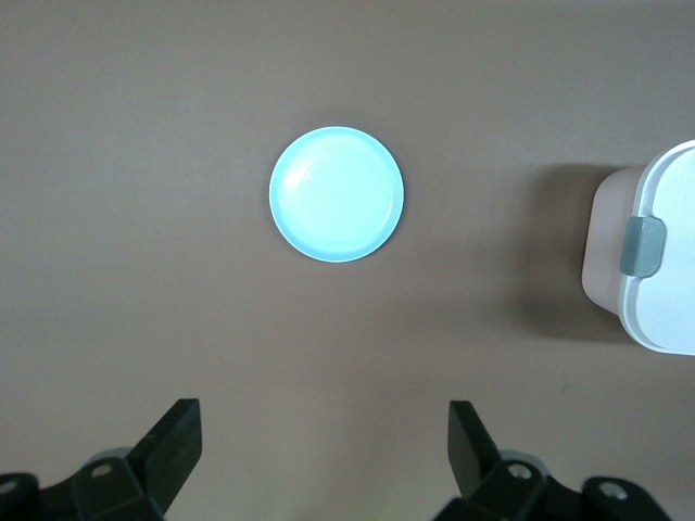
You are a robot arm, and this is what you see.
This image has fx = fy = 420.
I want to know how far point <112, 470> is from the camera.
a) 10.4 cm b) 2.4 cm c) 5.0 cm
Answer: a) 10.4 cm
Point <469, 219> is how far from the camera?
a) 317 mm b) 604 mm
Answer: b) 604 mm
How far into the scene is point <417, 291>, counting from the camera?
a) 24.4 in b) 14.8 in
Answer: a) 24.4 in
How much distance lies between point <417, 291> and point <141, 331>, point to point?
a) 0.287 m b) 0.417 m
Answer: b) 0.417 m
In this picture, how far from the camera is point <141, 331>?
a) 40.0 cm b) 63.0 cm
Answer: b) 63.0 cm
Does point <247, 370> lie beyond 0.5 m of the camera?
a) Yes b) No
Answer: a) Yes
